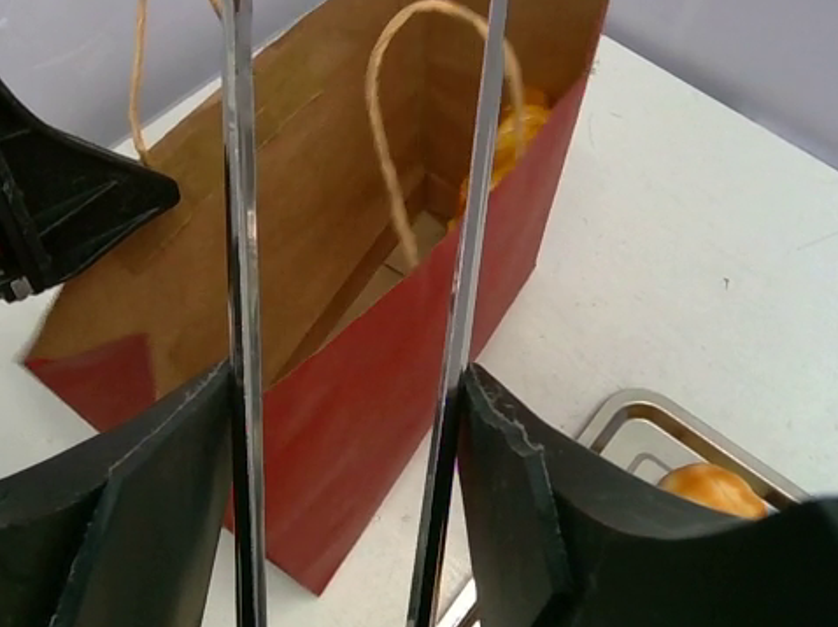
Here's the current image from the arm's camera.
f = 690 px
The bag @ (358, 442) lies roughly 21.7 cm from the fingertips.
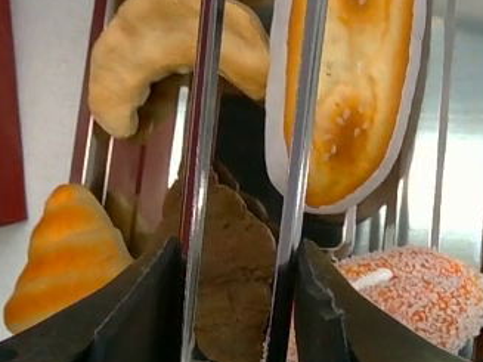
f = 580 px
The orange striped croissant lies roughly 18.0 cm from the fingertips.
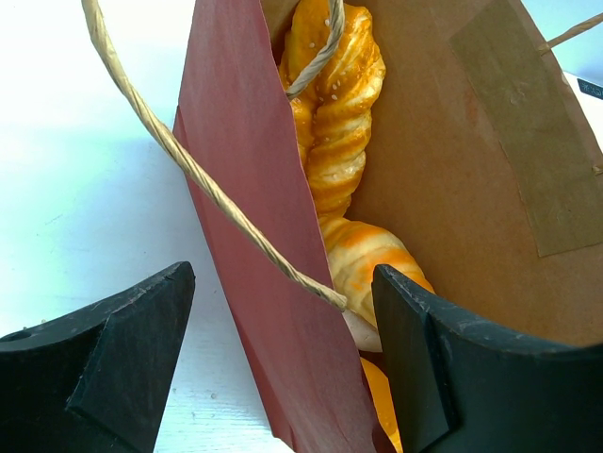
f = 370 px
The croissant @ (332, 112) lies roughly 17.6 cm from the fingertips.
